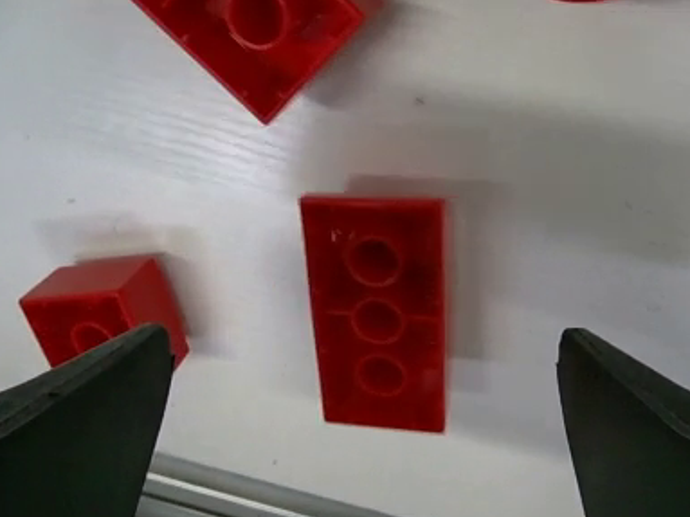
(1) How deep is the red bricks relative to the fingertips, in the gripper's pointing direction? (in centimeters) No need to be exact. Number only.
Solution: 1
(2) am I lined up on the red brick to within 2.8 cm
Solution: yes
